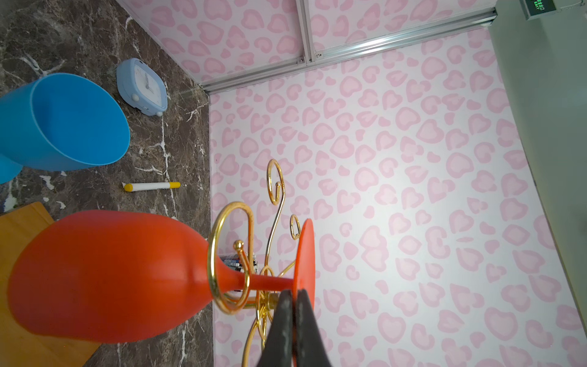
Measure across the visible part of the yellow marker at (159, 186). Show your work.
Actual span ≈ 12.9 cm
Endpoints: (123, 187), (180, 186)
Span in the image = √((180 − 123)² + (187 − 186)²) = 57 px
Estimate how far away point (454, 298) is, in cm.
54.9
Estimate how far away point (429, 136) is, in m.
0.632
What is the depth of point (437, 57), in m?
0.661
